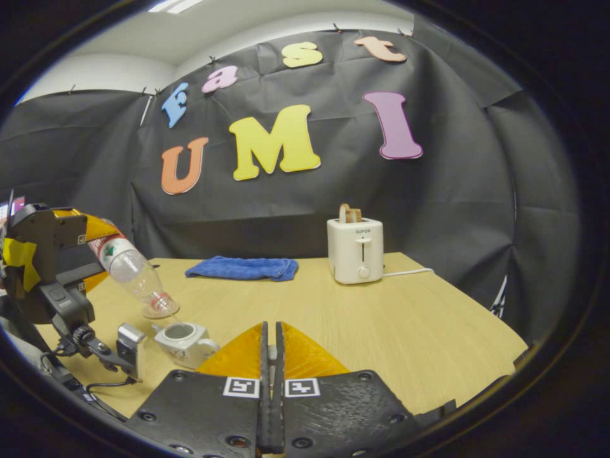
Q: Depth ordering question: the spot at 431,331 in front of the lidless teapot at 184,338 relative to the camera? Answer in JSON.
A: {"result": false}
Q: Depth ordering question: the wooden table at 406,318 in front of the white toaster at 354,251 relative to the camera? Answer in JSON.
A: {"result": true}
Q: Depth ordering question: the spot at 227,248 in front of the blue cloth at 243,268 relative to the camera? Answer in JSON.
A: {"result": false}
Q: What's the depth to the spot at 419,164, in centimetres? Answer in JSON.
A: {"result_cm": 56}
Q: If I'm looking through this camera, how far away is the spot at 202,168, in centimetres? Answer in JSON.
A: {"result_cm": 82}
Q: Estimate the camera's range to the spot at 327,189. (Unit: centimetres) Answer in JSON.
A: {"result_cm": 67}
